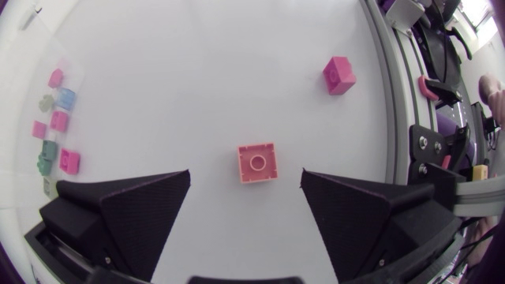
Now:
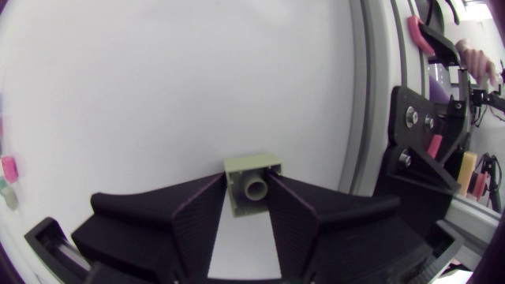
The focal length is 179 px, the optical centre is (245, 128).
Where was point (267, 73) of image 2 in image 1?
[339, 125]
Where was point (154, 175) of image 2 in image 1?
[264, 186]
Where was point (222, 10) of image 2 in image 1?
[312, 84]
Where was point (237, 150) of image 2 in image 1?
[322, 171]
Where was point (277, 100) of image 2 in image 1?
[345, 141]
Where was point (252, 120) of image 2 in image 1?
[331, 152]
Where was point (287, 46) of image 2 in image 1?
[349, 109]
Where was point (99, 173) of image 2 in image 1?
[211, 183]
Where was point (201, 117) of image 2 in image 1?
[303, 148]
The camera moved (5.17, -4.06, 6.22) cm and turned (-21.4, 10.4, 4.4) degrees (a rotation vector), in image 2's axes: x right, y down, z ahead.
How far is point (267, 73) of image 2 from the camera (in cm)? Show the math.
In image 1: (339, 125)
Lens distortion: too large to triangulate
Depth by eye ≈ 11.1 cm
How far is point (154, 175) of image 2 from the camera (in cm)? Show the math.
In image 1: (264, 186)
Lens distortion: too large to triangulate
Depth by eye ≈ 10.8 cm
